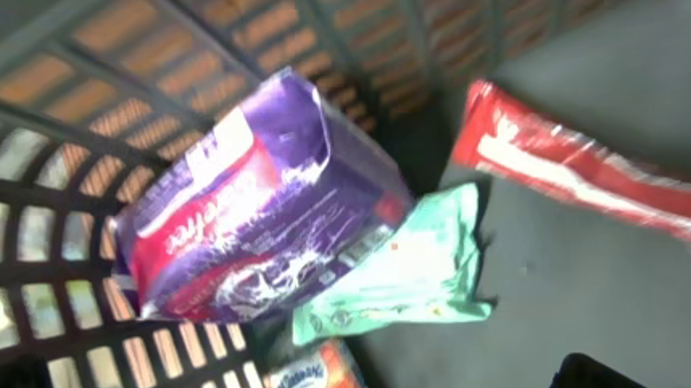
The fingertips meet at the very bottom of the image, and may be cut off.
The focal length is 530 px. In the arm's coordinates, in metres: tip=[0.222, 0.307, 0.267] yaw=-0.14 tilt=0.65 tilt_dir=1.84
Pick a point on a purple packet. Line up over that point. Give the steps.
Purple packet: at (282, 198)
Going straight down, the gripper lands at: (406, 304)
Gap right in the image ≈ -0.041 m
Gap up in the image ≈ 0.049 m
Image right, in the arm's axes = (cos(yaw), sin(yaw)) = (cos(-0.14), sin(-0.14)) = (0.990, -0.140)
Image up, in the arm's axes = (-sin(yaw), cos(yaw)) = (0.140, 0.990)
Move = gap right × image right + gap up × image up = -0.041 × (0.990, -0.140) + 0.049 × (0.140, 0.990) = (-0.034, 0.054) m
New position = tip + move = (0.222, 0.307) + (-0.034, 0.054) = (0.188, 0.361) m
Length of the move = √((-0.034)² + 0.054²) = 0.064 m
Lined up to begin with (within 0.02 m)? 0.064 ≥ 0.02, so no
